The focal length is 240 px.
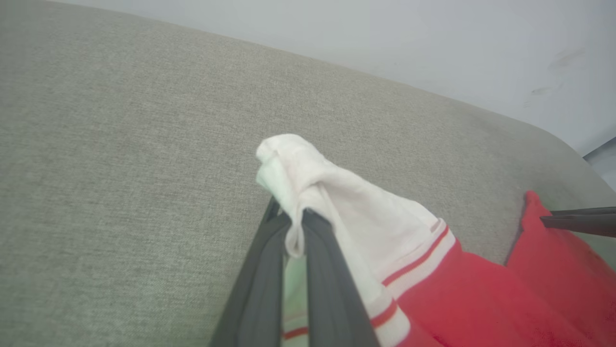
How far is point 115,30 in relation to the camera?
0.260 metres

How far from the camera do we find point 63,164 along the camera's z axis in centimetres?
14.4

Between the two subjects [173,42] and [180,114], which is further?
[173,42]

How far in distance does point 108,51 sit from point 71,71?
4.5cm

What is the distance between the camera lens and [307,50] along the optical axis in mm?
520

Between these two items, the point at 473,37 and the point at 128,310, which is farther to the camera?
the point at 473,37

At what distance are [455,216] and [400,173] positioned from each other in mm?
62

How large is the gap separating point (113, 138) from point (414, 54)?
585 mm

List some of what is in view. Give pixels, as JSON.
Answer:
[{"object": "garment", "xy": [366, 217]}]

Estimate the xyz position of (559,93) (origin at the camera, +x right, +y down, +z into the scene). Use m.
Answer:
(0.721, -0.205, 0.628)

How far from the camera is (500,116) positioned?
44.4 centimetres

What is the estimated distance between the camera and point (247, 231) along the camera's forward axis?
15.1cm

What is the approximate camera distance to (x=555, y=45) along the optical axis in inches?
20.54

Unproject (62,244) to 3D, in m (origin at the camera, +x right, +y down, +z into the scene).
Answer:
(-0.131, 0.042, 0.120)

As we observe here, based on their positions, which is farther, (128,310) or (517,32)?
(517,32)

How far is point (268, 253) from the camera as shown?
0.224ft

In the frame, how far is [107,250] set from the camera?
0.407 ft

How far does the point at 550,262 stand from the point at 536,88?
644mm
